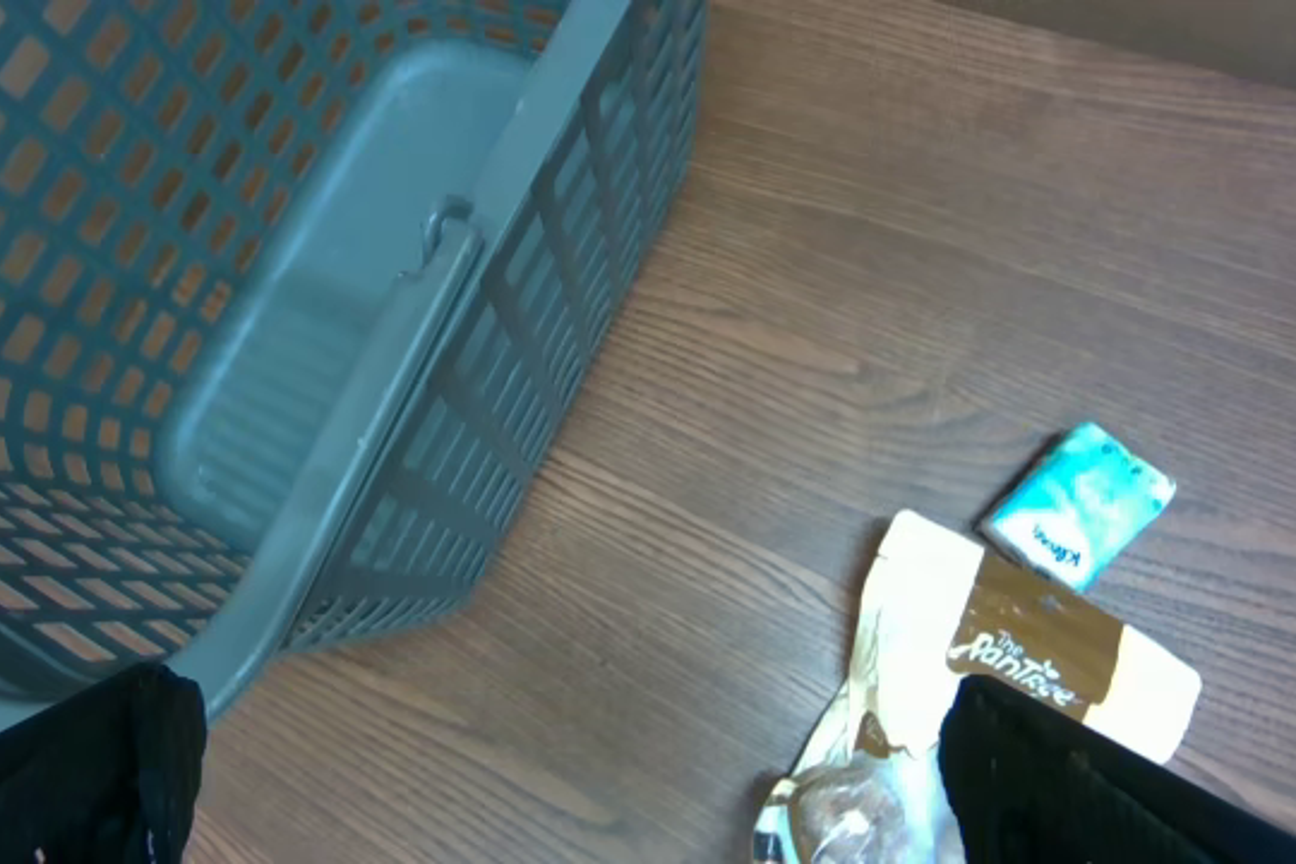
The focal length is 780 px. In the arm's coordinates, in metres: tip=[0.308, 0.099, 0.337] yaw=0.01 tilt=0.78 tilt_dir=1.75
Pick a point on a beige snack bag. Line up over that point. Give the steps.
Beige snack bag: at (963, 615)
Spot straight below the gripper: (666, 689)
Offset right in the image: about 0.139 m
Offset up in the image: about 0.034 m
Image right, in the arm's axes = (cos(yaw), sin(yaw)) = (cos(0.01), sin(0.01)) = (1.000, 0.010)
Image up, in the arm's axes = (-sin(yaw), cos(yaw)) = (-0.010, 1.000)
Move = offset right * image right + offset up * image up = 0.139 * (1.000, 0.010) + 0.034 * (-0.010, 1.000) = (0.139, 0.035) m
Goal = tip + move = (0.308, 0.099) + (0.139, 0.035) = (0.447, 0.134) m
Distance to move = sqrt(0.139^2 + 0.035^2) = 0.143 m
Lined up already (within 0.02 m)? 0.143 >= 0.02, so no
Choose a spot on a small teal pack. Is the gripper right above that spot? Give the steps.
Small teal pack: at (1093, 493)
Spot straight below the gripper: (666, 689)
Offset right in the image: about 0.211 m
Offset up in the image: about 0.093 m
Image right, in the arm's axes = (cos(yaw), sin(yaw)) = (cos(0.01), sin(0.01)) = (1.000, 0.010)
Image up, in the arm's axes = (-sin(yaw), cos(yaw)) = (-0.010, 1.000)
Move = offset right * image right + offset up * image up = 0.211 * (1.000, 0.010) + 0.093 * (-0.010, 1.000) = (0.210, 0.095) m
Goal = tip + move = (0.308, 0.099) + (0.210, 0.095) = (0.518, 0.194) m
Distance to move = sqrt(0.210^2 + 0.095^2) = 0.230 m
Lined up (within 0.02 m)? 0.230 >= 0.02, so no
